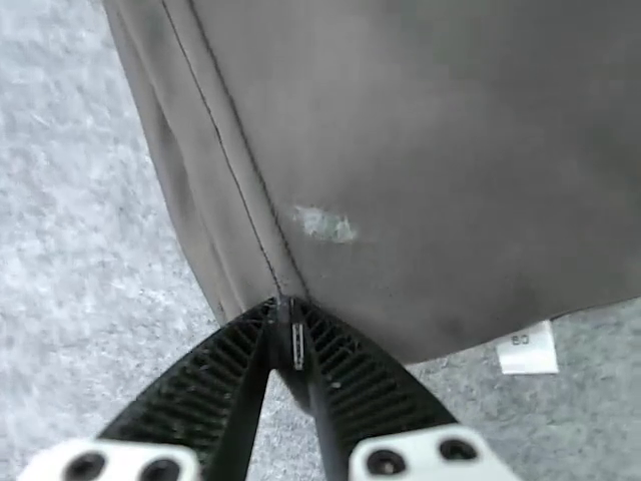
the small white label at (525, 346) aperture needed	2 cm
the small white label at (525, 346) z-depth	15 cm
